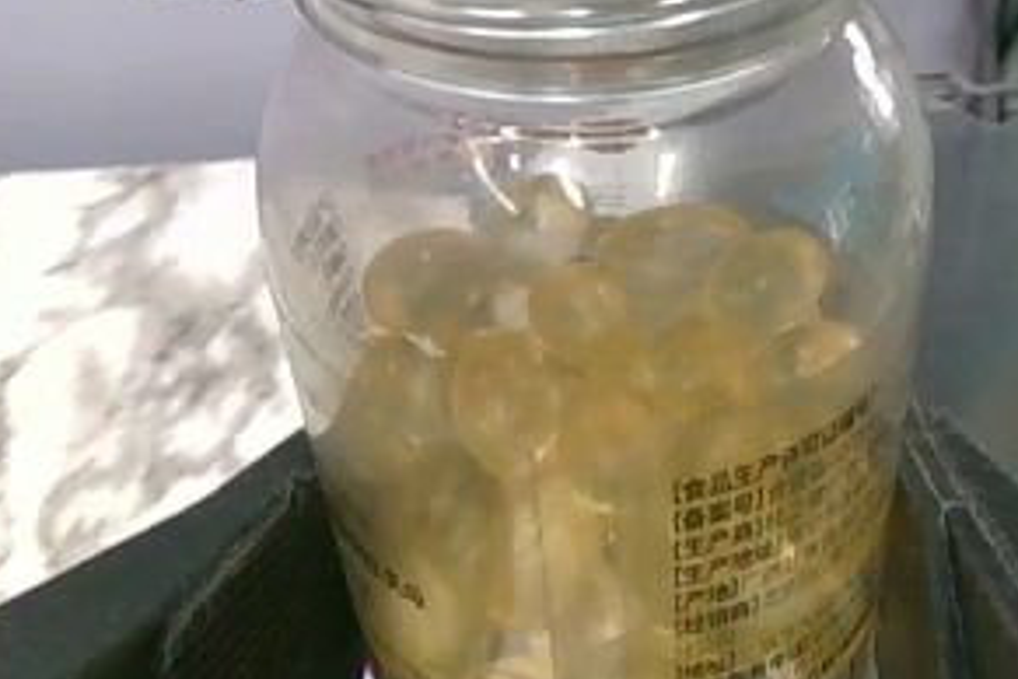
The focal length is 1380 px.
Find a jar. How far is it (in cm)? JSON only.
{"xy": [592, 183], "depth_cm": 8.7}
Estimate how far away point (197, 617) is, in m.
0.087
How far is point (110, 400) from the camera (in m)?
0.584
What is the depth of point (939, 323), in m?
0.646
